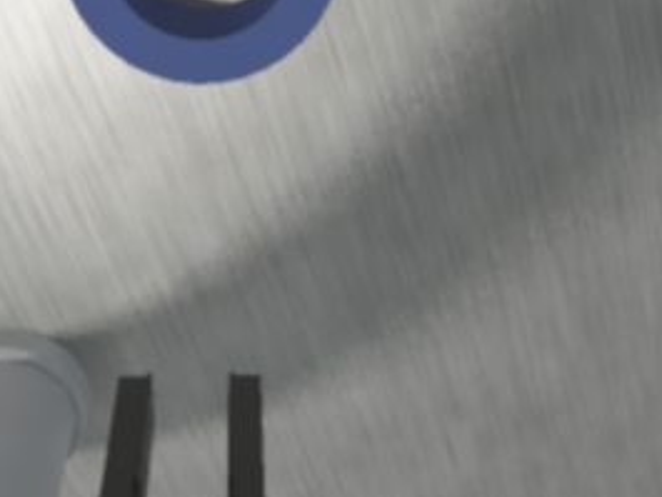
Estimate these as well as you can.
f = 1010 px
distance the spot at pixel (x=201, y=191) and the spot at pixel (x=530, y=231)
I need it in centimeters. 17.1 centimeters
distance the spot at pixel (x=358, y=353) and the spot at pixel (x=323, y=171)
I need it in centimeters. 11.3 centimeters
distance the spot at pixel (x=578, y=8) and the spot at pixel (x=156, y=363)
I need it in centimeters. 28.5 centimeters
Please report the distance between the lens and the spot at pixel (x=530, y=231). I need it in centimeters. 53.4 centimeters
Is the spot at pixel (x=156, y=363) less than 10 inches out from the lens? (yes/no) no
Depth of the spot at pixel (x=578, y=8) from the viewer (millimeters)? 477 millimeters
